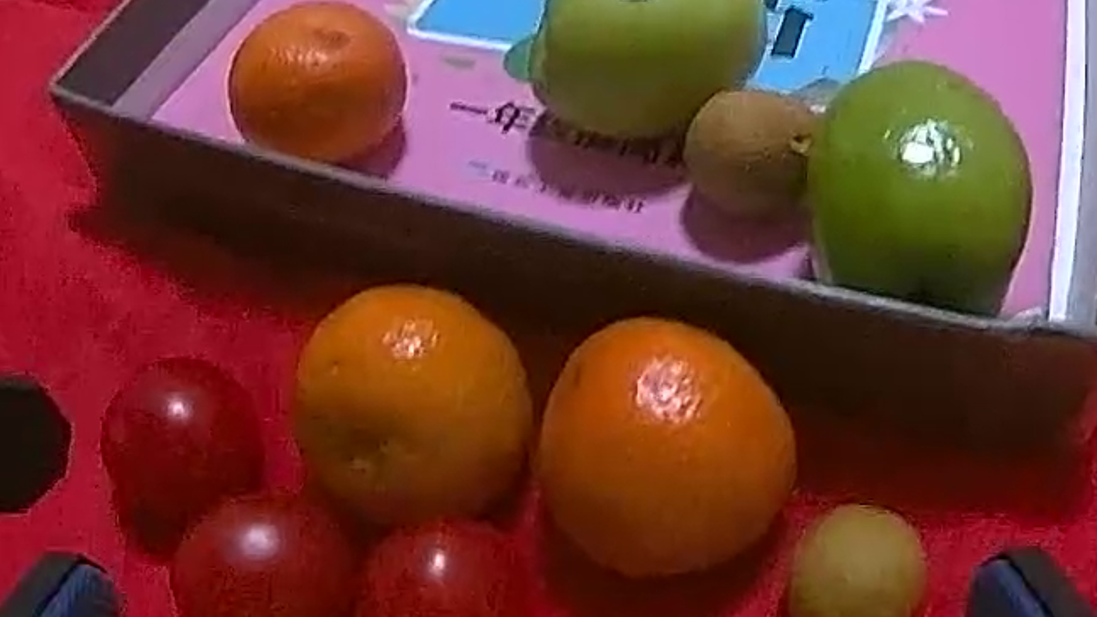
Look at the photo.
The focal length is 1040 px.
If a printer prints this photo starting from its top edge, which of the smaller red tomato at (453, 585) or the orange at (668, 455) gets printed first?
the orange

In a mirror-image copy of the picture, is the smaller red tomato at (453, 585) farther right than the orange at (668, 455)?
yes

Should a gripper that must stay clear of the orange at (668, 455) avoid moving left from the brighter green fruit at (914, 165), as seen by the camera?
yes

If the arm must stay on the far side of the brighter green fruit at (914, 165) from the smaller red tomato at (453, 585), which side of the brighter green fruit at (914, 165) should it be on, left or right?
right

